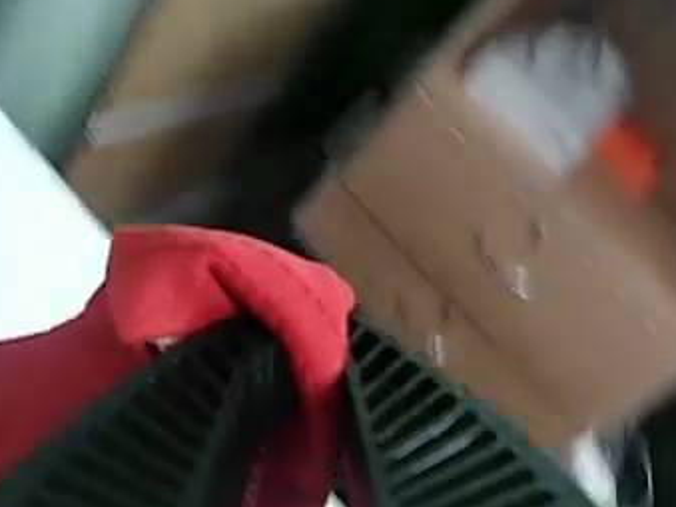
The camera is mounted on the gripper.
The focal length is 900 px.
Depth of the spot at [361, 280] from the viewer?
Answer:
1.45 m
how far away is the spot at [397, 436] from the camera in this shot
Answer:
0.10 m
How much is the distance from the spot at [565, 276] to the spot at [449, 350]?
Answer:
0.24 m
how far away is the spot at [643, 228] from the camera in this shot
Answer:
1.32 m
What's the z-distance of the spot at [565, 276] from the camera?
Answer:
1.26 m
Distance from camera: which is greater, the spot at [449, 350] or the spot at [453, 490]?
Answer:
The spot at [449, 350]
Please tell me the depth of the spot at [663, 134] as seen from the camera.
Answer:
1.46 m
